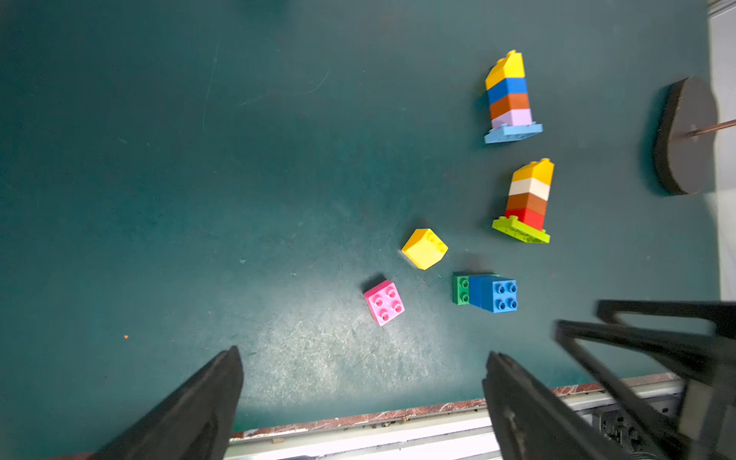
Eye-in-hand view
If I tell the robot to shift its gripper rightward in the camera frame, will that help it reach the blue square brick seen at 492,289?
yes
If the next step is grabbing the yellow brick seen at 425,250, which way, right or left in the camera image, should the gripper head?
right
Which direction in the camera image, right or left, would you advise sending the gripper so it ends up nearer the yellow brick seen at 425,250?
right
If the blue square brick seen at 492,289 were pushed a little toward the right edge of the frame, would it get farther from the centre?
yes
